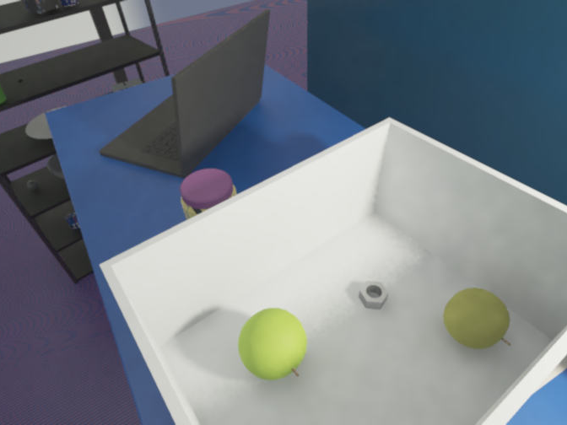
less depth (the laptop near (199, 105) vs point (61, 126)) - The laptop near (199, 105)
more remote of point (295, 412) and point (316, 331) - Point (316, 331)
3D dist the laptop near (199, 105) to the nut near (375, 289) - 0.425 meters
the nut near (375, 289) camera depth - 0.505 meters
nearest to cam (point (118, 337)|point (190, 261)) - Point (190, 261)
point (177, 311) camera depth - 0.449 meters
